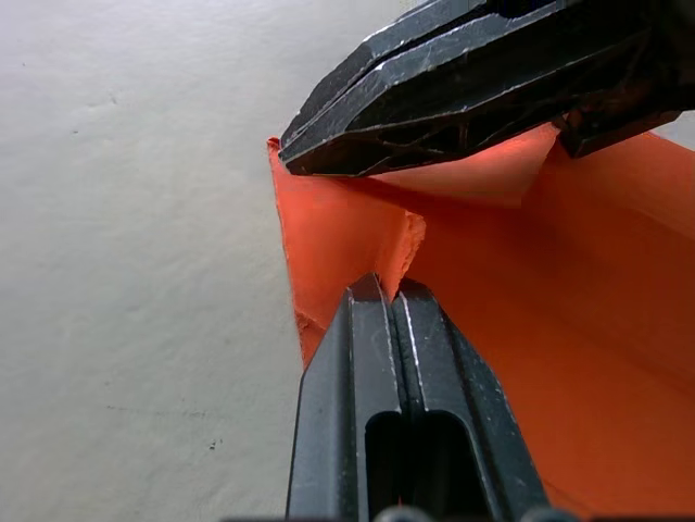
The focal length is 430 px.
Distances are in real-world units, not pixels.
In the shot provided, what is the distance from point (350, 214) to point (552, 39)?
5.8cm

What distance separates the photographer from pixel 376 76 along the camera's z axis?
86 mm

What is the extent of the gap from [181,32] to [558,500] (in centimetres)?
17.9

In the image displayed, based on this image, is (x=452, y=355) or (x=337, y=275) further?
(x=337, y=275)

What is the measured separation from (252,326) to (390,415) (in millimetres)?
51

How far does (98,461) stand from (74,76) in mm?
118

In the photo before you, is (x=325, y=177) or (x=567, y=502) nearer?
(x=567, y=502)

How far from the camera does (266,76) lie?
14.7cm

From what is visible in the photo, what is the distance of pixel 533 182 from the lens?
12.2 cm

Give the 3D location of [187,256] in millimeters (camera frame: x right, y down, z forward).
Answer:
(-40, -1, 108)

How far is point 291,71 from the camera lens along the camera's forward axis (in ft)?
0.493

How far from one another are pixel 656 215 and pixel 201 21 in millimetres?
167

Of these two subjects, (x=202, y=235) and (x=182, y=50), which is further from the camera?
(x=182, y=50)

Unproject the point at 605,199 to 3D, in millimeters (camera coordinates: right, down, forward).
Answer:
(76, -18, 124)

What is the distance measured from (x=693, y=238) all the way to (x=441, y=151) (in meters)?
0.082

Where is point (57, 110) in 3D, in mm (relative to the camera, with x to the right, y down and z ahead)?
(-87, -45, 127)

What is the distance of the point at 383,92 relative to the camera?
0.084m

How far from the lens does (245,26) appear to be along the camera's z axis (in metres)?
0.160

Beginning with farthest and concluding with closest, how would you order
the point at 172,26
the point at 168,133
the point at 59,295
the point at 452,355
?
1. the point at 172,26
2. the point at 168,133
3. the point at 59,295
4. the point at 452,355

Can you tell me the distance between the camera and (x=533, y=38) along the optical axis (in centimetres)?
7.8

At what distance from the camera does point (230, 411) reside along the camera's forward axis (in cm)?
9.0

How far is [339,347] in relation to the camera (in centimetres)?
6.9

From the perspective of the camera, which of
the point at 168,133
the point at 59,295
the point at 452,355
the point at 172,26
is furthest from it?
the point at 172,26
